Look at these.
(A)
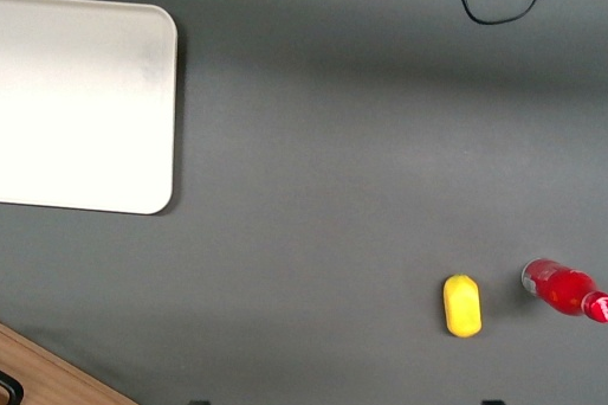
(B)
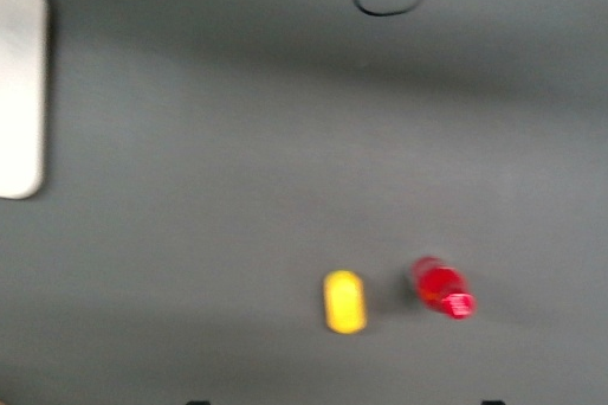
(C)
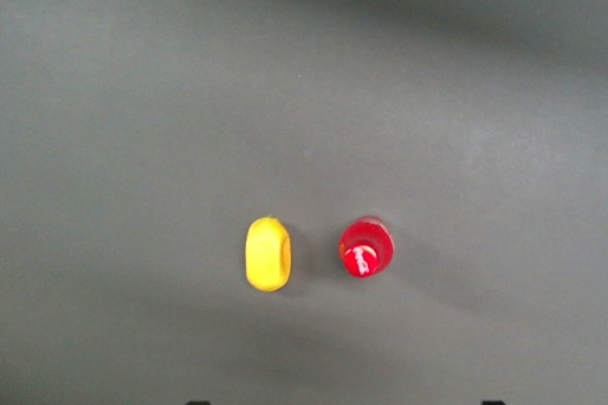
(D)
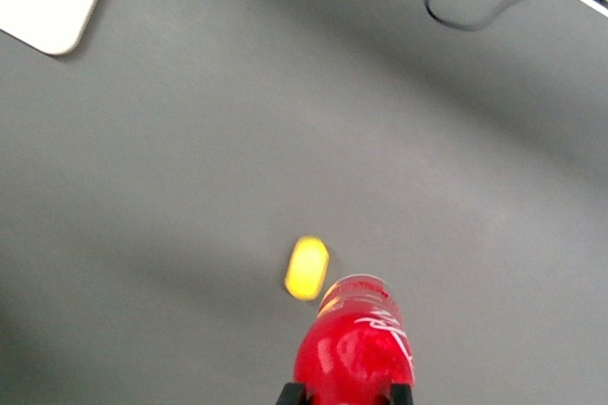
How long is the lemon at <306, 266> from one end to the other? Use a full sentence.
End to end, the lemon at <306, 266> spans about 8.1cm.
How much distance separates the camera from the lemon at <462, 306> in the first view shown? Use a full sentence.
Measured from the camera, the lemon at <462, 306> in the first view shown is 56.6cm away.
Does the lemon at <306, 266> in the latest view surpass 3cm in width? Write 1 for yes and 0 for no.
1
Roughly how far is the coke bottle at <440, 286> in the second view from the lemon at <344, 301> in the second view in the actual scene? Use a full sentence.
The Euclidean distance from the coke bottle at <440, 286> in the second view to the lemon at <344, 301> in the second view measures 14.1cm.
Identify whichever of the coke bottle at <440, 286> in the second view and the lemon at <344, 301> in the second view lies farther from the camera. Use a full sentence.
Between the coke bottle at <440, 286> in the second view and the lemon at <344, 301> in the second view, the greater distance from the camera belongs to the lemon.
